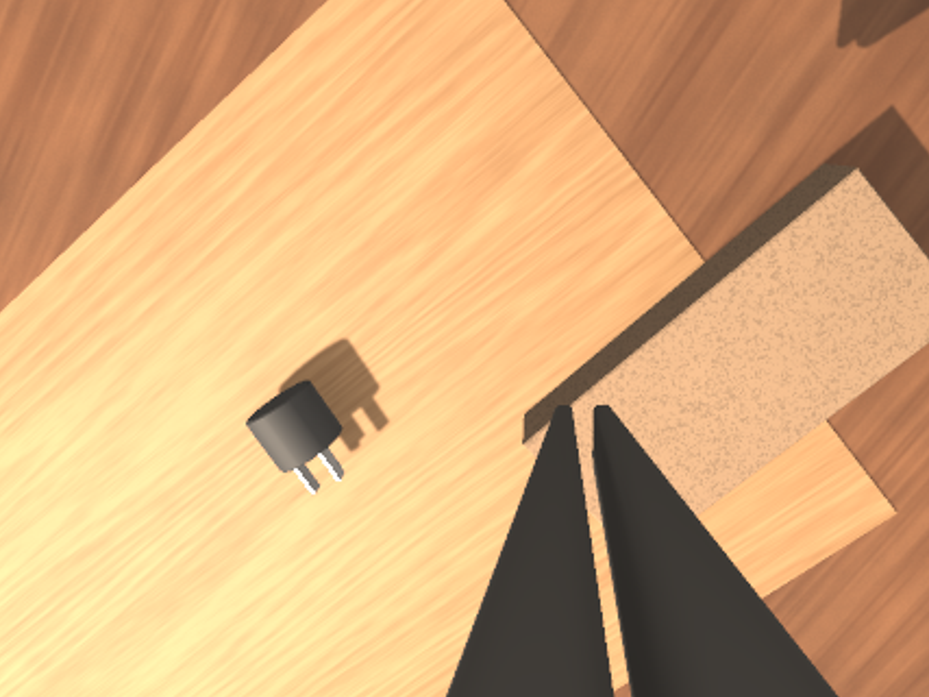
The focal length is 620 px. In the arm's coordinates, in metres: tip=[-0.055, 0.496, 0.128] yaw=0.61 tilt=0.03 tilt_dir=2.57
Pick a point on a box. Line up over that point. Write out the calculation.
Box: pixel (762, 340)
Going straight down, the gripper lands at: (561, 288)
Gap right in the picture ≈ 0.074 m
Gap up in the picture ≈ -0.014 m
Picture right, in the arm's axes = (cos(yaw), sin(yaw)) = (cos(0.61), sin(0.61)) = (0.820, 0.573)
Picture up, in the arm's axes = (-sin(yaw), cos(yaw)) = (-0.573, 0.820)
Move = gap right × picture right + gap up × picture up = 0.074 × (0.820, 0.573) + (-0.014) × (-0.573, 0.820) = (0.069, 0.031) m
New position = tip + move = (-0.055, 0.496) + (0.069, 0.031) = (0.014, 0.527) m
Distance to move = √(0.069² + 0.031²) = 0.076 m
Lined up to begin with (within 0.02 m)? 0.076 ≥ 0.02, so no
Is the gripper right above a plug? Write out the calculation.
Plug: pixel (299, 432)
Going straight down, the gripper lands at: (561, 288)
Gap right in the picture ≈ -0.106 m
Gap up in the picture ≈ -0.050 m
Picture right, in the arm's axes = (cos(yaw), sin(yaw)) = (cos(0.61), sin(0.61)) = (0.820, 0.573)
Picture up, in the arm's axes = (-sin(yaw), cos(yaw)) = (-0.573, 0.820)
Move = gap right × picture right + gap up × picture up = -0.106 × (0.820, 0.573) + (-0.050) × (-0.573, 0.820) = (-0.058, -0.102) m
New position = tip + move = (-0.055, 0.496) + (-0.058, -0.102) = (-0.113, 0.394) m
Distance to move = √((-0.058)² + (-0.102)²) = 0.117 m
Lined up (within 0.02 m)? 0.117 ≥ 0.02, so no
